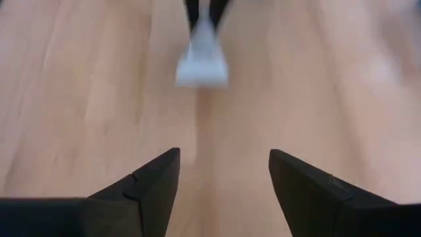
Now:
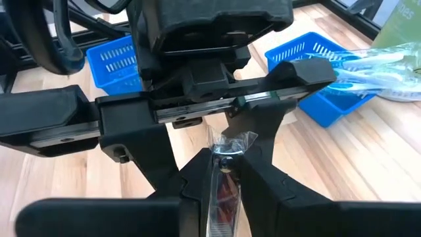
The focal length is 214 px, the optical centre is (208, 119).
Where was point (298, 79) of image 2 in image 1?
out of view
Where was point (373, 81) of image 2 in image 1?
out of view
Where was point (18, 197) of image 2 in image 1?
[51, 31]
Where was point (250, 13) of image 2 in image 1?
out of view
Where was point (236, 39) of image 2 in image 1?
out of view
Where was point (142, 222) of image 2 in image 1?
on the gripper
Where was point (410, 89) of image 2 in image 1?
out of view
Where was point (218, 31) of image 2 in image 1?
out of view
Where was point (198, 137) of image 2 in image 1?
[312, 25]
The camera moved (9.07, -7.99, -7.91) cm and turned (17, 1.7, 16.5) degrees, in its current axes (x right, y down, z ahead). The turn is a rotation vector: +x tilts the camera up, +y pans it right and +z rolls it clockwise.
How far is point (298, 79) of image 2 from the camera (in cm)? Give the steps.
Match in image 1: out of view, so can't triangulate
Estimated depth ≈ 12.2 cm
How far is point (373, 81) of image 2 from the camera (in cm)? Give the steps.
Match in image 1: out of view, so can't triangulate
Estimated depth ≈ 27.3 cm
